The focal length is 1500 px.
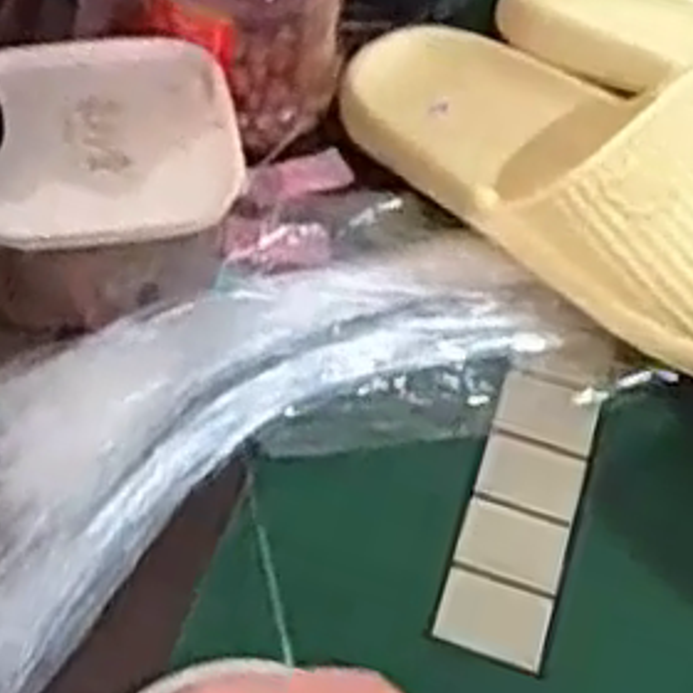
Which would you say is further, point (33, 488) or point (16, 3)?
point (16, 3)

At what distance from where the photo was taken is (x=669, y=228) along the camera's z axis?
0.581 metres

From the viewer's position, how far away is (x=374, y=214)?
2.123 ft

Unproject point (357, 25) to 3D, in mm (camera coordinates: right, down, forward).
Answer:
(6, -156, 722)

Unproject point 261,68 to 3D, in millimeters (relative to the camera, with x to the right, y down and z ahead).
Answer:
(-37, -122, 652)

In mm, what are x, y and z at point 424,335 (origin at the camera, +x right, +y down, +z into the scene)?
(31, -5, 609)

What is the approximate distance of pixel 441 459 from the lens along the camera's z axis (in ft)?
1.936

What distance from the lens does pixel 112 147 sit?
1.925 feet

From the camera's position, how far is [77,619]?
0.535 meters

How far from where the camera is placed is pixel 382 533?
57.4 cm

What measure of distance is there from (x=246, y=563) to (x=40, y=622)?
7.7 cm

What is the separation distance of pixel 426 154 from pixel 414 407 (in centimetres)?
11.8

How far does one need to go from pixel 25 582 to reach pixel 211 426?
90 mm

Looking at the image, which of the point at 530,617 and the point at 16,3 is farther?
the point at 16,3

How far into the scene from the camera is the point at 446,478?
1.924ft

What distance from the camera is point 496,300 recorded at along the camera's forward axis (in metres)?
0.624

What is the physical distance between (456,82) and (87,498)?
0.255 m

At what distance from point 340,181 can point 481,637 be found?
0.210 m

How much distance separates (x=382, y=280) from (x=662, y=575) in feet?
0.516

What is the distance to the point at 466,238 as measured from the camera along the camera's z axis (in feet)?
2.110
